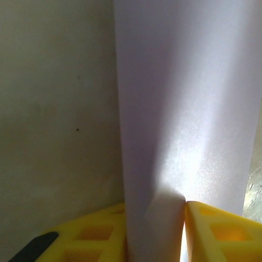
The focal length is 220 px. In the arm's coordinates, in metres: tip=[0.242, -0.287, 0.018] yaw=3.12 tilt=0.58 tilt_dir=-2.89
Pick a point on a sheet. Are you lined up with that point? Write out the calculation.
Sheet: at (191, 98)
Where the gripper would land: (161, 211)
Offset right in the image ≈ 0.012 m
Offset up in the image ≈ 0.048 m
Image right, in the arm's axes = (cos(yaw), sin(yaw)) = (cos(3.12), sin(3.12)) = (-1.000, 0.022)
Image up, in the arm's axes = (-sin(yaw), cos(yaw)) = (-0.022, -1.000)
Move = offset right * image right + offset up * image up = 0.012 * (-1.000, 0.022) + 0.048 * (-0.022, -1.000) = (-0.013, -0.048) m
Target = tip + move = (0.242, -0.287) + (-0.013, -0.048) = (0.229, -0.335) m
Length of the move = sqrt((-0.013)^2 + (-0.048)^2) = 0.050 m
Lined up (within 0.02 m)? 0.050 >= 0.02, so no
